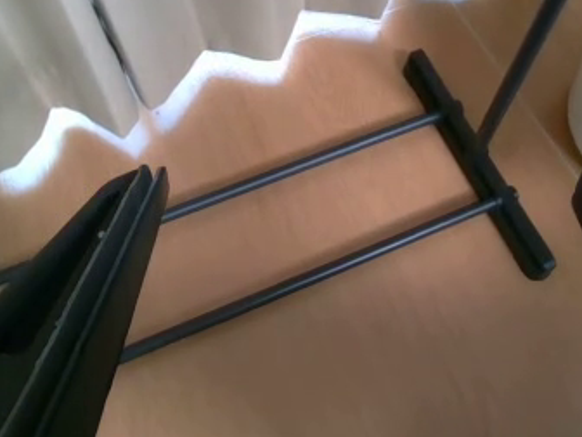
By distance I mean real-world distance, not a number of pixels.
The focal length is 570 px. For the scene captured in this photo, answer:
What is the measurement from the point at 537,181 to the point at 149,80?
0.592m

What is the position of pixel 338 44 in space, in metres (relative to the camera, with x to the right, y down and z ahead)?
(0.082, -0.297, 0.958)

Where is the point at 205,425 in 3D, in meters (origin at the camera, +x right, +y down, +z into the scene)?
(-0.104, 0.253, 0.713)

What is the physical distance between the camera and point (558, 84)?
2.993 ft

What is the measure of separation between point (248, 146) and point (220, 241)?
16.2 centimetres

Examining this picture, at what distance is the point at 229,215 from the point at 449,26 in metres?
0.512

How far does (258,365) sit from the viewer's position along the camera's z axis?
29.22 inches

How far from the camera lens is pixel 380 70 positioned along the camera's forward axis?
935 millimetres

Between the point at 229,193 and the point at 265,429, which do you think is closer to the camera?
the point at 265,429

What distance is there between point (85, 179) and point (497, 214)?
606mm

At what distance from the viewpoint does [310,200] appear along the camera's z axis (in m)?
0.838

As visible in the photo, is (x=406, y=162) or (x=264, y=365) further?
(x=406, y=162)

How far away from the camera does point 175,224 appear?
0.829m

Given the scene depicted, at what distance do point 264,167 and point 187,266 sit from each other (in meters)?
0.187

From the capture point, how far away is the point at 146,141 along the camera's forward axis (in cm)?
89.0

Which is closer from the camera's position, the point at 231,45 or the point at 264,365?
the point at 264,365

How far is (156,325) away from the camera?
771 millimetres

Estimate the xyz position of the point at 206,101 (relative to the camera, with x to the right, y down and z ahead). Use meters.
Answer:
(-0.133, -0.189, 0.919)

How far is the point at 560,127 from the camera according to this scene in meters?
0.876

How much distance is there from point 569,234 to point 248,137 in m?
0.498

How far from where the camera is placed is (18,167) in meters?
0.876
